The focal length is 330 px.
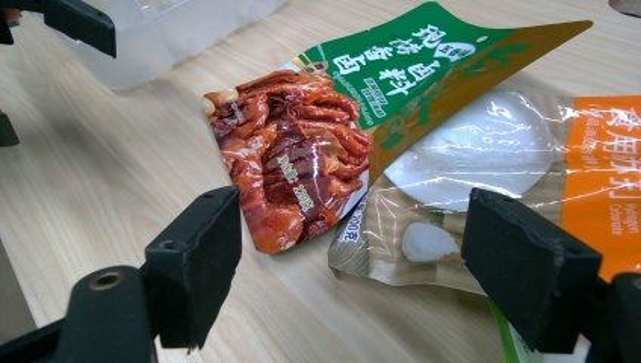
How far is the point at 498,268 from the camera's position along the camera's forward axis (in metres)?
0.08

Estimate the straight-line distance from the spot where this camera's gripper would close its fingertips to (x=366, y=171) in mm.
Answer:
89

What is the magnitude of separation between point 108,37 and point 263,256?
15.7 centimetres

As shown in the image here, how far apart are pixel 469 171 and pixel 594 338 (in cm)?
10.7

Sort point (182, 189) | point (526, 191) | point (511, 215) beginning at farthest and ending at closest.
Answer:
point (182, 189), point (526, 191), point (511, 215)

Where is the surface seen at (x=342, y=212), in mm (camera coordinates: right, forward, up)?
(12, 185, -17)

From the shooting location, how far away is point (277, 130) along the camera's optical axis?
0.23 metres

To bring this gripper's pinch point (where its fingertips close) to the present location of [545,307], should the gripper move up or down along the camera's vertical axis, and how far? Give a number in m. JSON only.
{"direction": "down", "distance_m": 0.019}

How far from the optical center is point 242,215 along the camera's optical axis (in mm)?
203

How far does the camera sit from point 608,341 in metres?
0.06

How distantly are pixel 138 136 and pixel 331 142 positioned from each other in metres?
0.16

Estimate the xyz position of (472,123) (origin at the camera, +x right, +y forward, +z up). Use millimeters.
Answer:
(83, 178, 32)

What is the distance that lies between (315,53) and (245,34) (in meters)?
0.11

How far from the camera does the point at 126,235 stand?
203 millimetres

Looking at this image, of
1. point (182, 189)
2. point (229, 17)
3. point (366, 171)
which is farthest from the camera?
point (229, 17)

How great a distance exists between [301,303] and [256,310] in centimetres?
2.4

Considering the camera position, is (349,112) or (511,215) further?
(349,112)

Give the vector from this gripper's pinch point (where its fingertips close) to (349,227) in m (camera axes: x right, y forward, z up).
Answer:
(0.006, 0.055, -0.017)

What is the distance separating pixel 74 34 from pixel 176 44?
10.8 cm

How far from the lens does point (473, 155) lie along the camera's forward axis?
6.57 inches

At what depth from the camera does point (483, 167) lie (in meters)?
0.16

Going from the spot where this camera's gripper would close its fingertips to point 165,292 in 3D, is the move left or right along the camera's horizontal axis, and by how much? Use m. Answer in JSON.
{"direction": "left", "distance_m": 0.040}

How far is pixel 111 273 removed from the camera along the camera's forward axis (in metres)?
0.06

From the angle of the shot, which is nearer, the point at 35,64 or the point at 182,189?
the point at 182,189

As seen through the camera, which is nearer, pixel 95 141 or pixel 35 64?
pixel 95 141

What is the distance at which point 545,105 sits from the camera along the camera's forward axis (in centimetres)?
17.4

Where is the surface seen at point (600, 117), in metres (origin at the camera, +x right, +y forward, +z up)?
(0.142, 0.165, 0.033)
